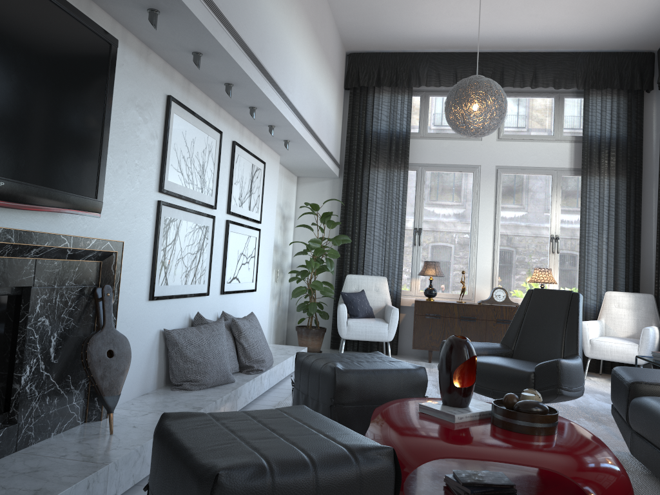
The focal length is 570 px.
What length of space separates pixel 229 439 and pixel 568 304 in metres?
2.85

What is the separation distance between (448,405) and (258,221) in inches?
107

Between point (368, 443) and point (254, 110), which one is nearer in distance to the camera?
point (368, 443)

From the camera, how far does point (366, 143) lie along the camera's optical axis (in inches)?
249

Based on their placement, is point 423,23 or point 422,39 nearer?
point 423,23

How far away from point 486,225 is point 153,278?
13.4 feet

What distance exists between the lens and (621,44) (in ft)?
18.9

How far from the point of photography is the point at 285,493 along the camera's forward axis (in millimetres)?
1385

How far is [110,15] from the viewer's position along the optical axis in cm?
247

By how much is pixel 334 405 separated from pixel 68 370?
48.7 inches

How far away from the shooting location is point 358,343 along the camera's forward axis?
613 cm

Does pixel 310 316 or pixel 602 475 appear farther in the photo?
pixel 310 316

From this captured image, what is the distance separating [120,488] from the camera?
6.57ft

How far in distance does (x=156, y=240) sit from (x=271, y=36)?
147cm

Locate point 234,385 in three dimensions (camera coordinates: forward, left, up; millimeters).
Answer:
(3298, 549, -931)

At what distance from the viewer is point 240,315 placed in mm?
4438

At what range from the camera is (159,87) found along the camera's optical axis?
2.95 metres

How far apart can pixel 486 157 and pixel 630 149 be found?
4.64 feet

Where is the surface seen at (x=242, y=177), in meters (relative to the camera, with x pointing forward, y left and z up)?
(4.27, 0.65, 0.35)

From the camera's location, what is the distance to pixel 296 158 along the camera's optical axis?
544cm

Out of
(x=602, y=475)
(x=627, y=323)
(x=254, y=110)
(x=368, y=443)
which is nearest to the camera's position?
(x=368, y=443)

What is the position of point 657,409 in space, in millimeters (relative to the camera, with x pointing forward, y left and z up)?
(2477, -1419, -802)

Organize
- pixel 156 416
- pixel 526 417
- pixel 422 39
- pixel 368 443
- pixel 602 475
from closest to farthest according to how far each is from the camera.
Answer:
pixel 368 443, pixel 602 475, pixel 526 417, pixel 156 416, pixel 422 39
